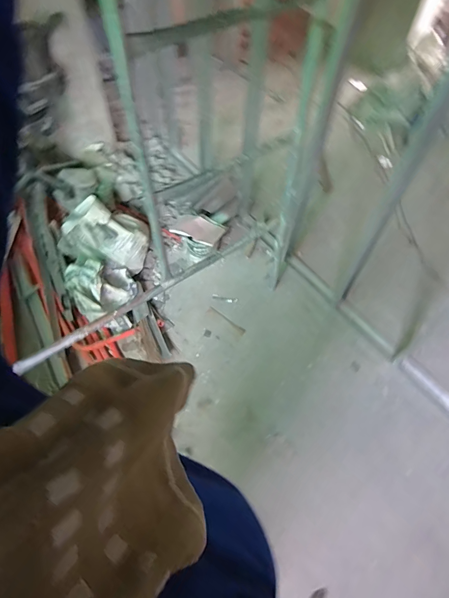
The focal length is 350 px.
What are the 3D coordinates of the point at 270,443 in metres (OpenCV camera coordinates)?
(0.184, 0.578, 1.405)

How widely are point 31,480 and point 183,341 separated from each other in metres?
1.548

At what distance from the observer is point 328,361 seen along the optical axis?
1649 mm

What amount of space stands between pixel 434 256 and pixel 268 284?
1.073m

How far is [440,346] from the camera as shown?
1.606 metres

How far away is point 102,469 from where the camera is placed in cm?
18.0

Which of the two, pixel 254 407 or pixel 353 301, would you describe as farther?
pixel 353 301

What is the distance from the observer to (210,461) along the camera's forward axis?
1369 mm

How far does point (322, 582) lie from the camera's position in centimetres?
120.6

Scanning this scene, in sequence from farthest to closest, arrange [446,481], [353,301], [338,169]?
1. [338,169]
2. [353,301]
3. [446,481]

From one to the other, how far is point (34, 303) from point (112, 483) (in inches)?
70.83

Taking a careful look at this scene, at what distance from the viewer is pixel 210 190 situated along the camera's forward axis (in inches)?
85.95

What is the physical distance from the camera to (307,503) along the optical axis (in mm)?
1373

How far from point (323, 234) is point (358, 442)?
1218 millimetres

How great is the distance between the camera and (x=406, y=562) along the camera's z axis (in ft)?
4.062

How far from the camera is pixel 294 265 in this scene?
1.932 metres

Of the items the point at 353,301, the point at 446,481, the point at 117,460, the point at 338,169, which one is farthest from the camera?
the point at 338,169

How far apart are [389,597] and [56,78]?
98.77 inches

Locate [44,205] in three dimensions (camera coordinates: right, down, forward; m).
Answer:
(-1.016, -0.529, 1.980)

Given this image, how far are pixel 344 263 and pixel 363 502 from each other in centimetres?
100.5

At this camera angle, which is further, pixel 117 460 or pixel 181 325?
pixel 181 325

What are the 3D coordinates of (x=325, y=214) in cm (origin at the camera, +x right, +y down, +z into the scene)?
(65.8, -54.6, 227.1)

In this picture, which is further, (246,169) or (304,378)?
(246,169)
